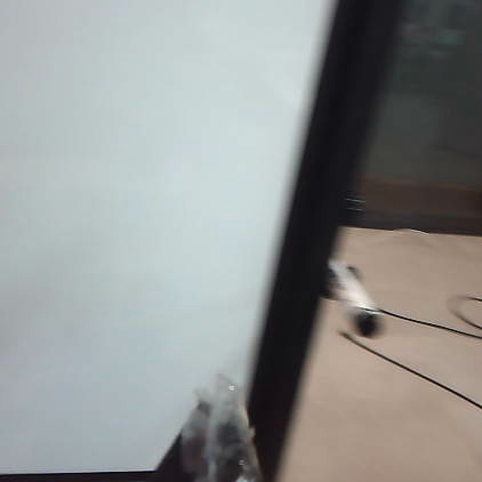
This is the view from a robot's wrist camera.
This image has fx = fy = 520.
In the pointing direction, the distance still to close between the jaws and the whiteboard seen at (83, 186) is 19.0 centimetres.
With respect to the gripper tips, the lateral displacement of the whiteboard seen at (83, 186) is 9.5 centimetres to the left.
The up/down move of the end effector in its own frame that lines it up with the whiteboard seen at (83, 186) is 6.1 centimetres down.
